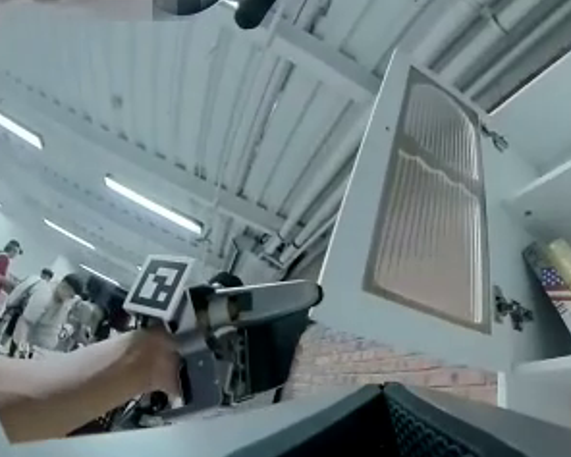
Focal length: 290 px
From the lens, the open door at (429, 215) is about 38.3 centimetres away.
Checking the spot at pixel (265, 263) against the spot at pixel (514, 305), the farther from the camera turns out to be the spot at pixel (265, 263).
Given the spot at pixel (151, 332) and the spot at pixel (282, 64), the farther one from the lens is the spot at pixel (282, 64).
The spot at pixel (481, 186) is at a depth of 46.0 centimetres.
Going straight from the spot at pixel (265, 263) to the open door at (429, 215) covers 335.0 centimetres.
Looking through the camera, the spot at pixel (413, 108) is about 49.6 centimetres away.
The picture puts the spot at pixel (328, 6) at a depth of 143.1 centimetres.
